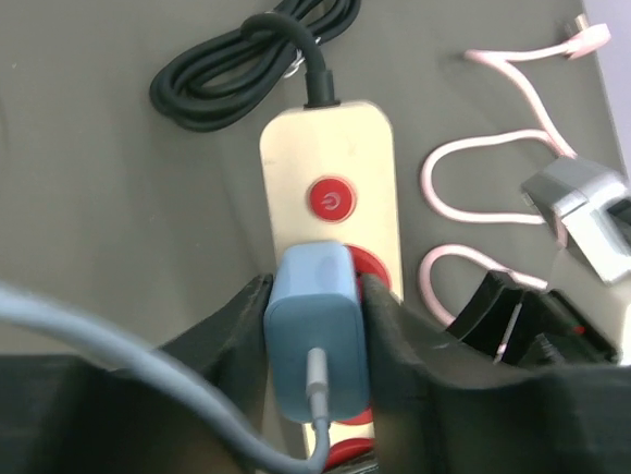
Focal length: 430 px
[request] how far away is the point at (417, 28) from the camera in this shot
A rough figure will do. Tell me briefly.
[reply] Around 341 millimeters.
[request] Tell me how far it is between the point at (505, 231) and the point at (223, 251). A rough figure will do. Tell me briefly.
[reply] roughly 239 millimeters
[request] what is distance of the point at (223, 251) to the camera
A rough figure will do. Answer in a sentence.
[reply] It's roughly 250 millimeters from the lens.
[request] How far from the camera would you say the point at (309, 0) is? A rough figure will do. Tell me briefly.
[reply] Roughly 275 millimeters from the viewpoint.
